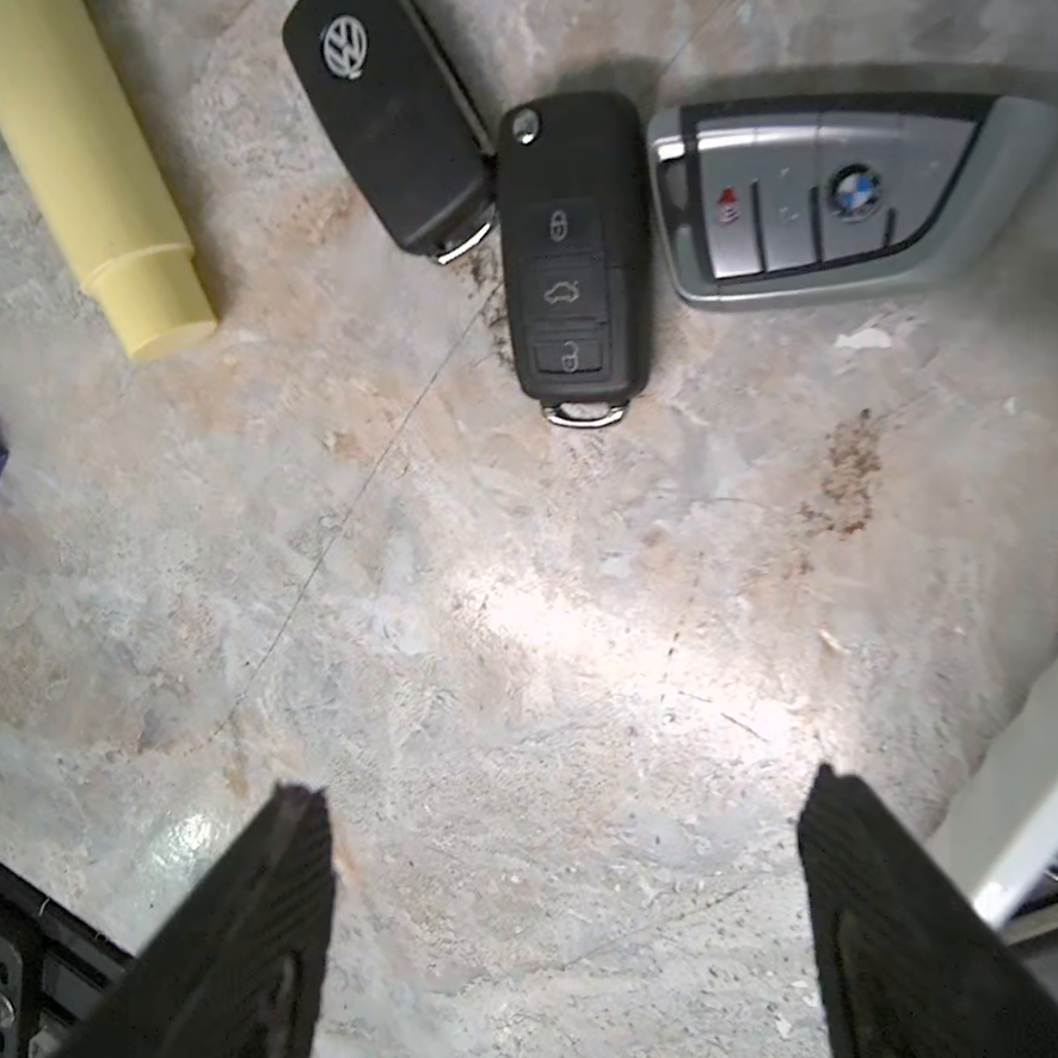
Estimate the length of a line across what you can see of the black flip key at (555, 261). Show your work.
Physical size ≈ 3.4 cm
Edges: (504, 264), (649, 256)
Apparent size = √((649 - 504)² + (264 - 256)²) = 145 px
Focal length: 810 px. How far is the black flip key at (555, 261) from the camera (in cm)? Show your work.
Depth = focal length × physical size / apparent size = 810 × 3.4 / 145 = 19.0 cm
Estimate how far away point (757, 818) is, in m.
0.198
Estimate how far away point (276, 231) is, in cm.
22.8
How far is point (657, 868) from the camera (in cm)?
20.8
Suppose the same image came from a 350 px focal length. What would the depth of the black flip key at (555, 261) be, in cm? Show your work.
Depth = focal length × physical size / apparent size = 350 × 3.4 / 145 = 8.2 cm
